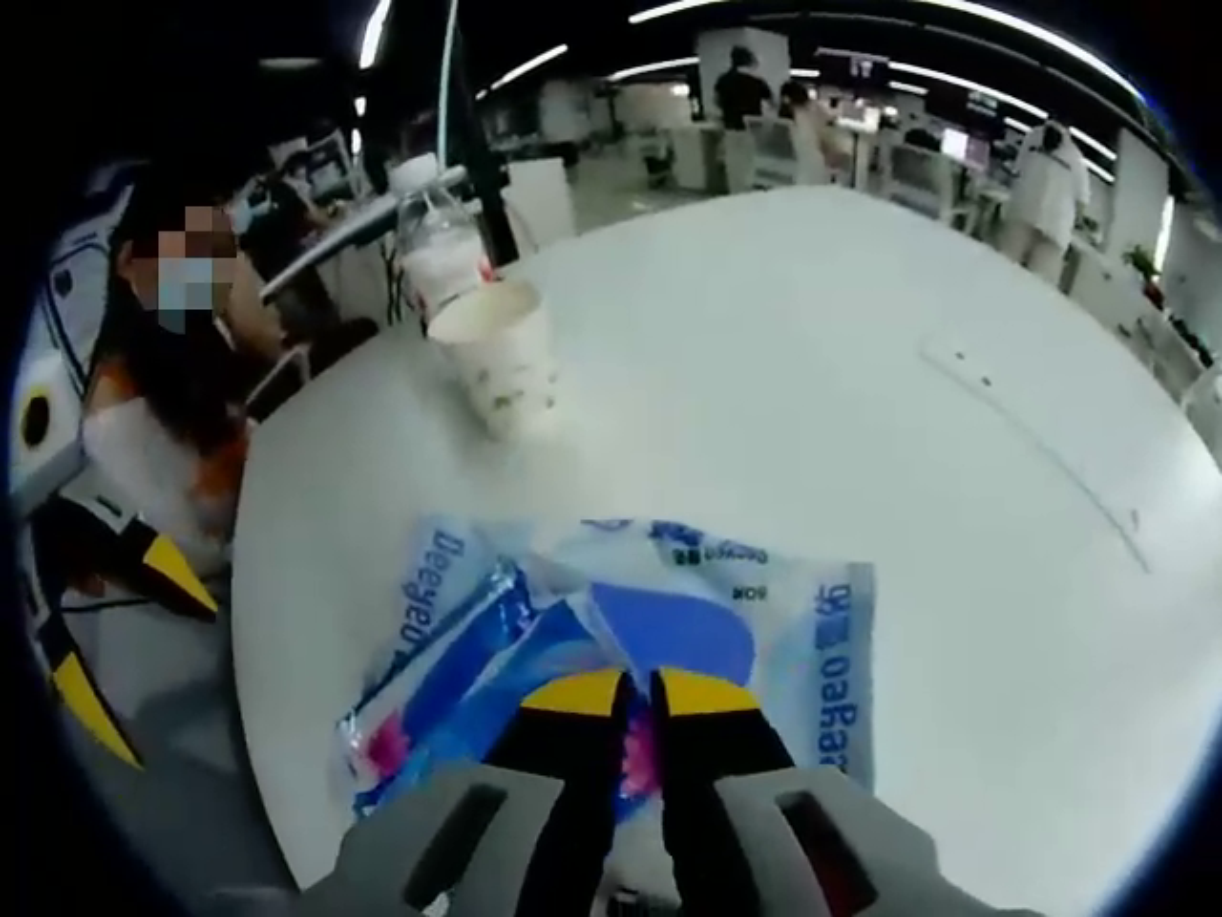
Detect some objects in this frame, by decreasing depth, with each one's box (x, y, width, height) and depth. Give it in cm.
1. office chair: [745, 117, 55, 72]; 206.0 cm
2. clear plastic bottle: [395, 155, 98, 170]; 19.7 cm
3. white paper cup: [428, 279, 130, 160]; 17.8 cm

